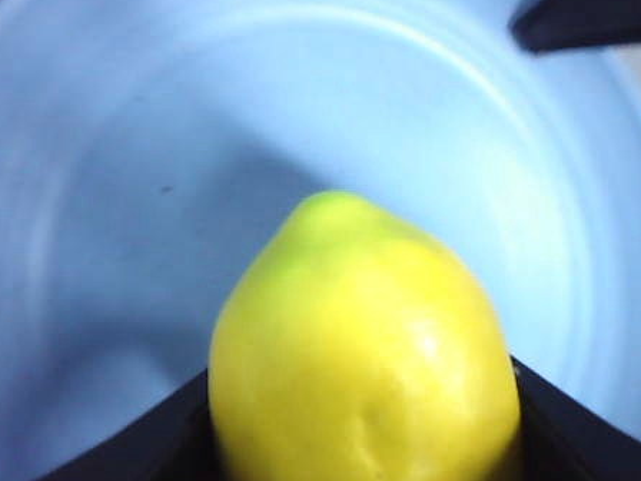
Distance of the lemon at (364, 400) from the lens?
0.095 m

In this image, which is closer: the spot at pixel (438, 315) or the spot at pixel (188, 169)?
the spot at pixel (438, 315)

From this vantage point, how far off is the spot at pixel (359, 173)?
0.197 m

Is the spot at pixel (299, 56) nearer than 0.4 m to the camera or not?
yep

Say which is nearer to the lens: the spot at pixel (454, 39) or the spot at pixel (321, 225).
the spot at pixel (321, 225)

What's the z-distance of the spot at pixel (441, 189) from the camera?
0.197 m

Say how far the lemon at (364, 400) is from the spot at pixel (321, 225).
0.031 m

